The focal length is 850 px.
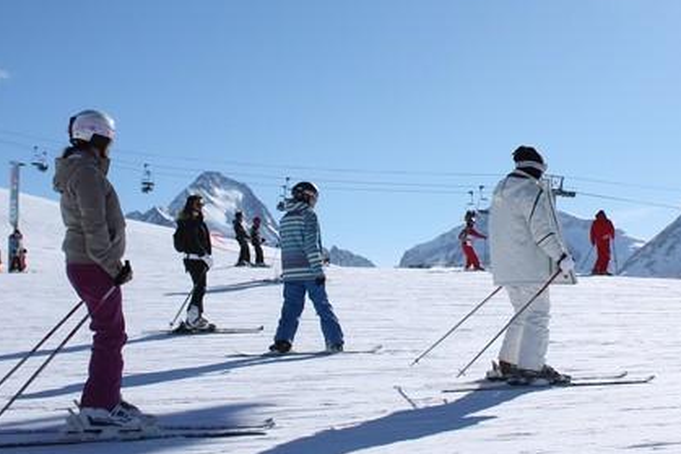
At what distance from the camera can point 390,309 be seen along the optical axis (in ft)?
50.6

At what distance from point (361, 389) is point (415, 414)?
4.31 ft

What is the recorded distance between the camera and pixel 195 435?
18.6 ft

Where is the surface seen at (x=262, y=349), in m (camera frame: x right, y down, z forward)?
(-0.93, 1.48, 10.82)

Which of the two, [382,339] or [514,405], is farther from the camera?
[382,339]

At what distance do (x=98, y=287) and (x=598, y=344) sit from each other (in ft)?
23.1

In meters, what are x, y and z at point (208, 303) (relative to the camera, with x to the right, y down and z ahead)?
(-2.42, 1.40, 16.43)

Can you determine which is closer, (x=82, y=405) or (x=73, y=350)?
(x=82, y=405)

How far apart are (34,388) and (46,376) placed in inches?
29.7

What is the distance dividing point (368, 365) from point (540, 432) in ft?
13.3

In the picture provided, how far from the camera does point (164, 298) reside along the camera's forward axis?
1717 cm

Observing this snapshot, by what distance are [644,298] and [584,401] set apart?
38.7 feet

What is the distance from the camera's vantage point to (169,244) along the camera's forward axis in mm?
53893

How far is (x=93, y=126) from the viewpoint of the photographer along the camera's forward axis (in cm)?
575

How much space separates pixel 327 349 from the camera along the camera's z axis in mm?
10205

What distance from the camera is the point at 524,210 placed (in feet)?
24.2

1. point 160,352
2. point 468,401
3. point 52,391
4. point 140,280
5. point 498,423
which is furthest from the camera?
point 140,280

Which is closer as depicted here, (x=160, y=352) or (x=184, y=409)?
(x=184, y=409)

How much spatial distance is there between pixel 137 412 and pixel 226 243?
55304 mm

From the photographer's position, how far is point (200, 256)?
40.4ft

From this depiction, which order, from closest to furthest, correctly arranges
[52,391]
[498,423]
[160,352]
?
[498,423]
[52,391]
[160,352]

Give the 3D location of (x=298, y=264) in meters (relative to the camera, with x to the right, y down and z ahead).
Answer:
(-0.47, 0.42, 10.10)

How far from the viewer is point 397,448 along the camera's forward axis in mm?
4964
